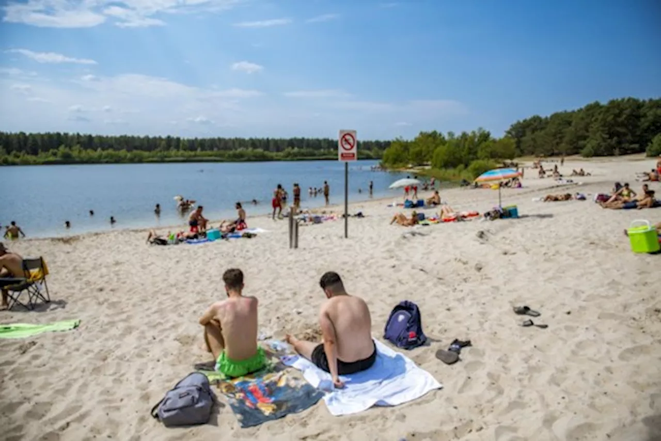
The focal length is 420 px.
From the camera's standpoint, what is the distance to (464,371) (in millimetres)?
4426

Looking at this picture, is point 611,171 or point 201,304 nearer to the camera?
point 201,304

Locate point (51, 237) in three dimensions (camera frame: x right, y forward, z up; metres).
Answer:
(-13.43, 20.06, -0.81)

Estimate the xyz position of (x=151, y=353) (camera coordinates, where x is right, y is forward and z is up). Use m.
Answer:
(-2.18, 5.08, -1.62)

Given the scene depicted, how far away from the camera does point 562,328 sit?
5293mm

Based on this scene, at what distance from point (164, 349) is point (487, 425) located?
3.78 m

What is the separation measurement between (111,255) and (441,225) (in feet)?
33.5

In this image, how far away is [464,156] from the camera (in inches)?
2569

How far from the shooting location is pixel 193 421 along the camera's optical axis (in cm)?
364

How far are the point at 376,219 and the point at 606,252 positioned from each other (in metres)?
9.79

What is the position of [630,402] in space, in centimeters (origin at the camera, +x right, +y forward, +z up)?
(262, 364, -159)

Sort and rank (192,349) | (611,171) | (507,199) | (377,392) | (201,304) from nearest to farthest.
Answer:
(377,392)
(192,349)
(201,304)
(507,199)
(611,171)

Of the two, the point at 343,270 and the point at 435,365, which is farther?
the point at 343,270

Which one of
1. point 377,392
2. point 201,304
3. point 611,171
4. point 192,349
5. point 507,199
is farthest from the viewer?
point 611,171

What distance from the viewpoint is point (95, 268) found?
10203 mm

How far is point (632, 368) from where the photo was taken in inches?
166

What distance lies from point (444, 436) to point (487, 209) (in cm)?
1713

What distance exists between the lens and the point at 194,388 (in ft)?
12.6

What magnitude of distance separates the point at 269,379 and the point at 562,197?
1838 cm

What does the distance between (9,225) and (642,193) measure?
108 feet

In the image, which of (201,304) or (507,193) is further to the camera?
(507,193)

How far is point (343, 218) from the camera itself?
60.6 ft

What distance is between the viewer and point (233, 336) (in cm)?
439
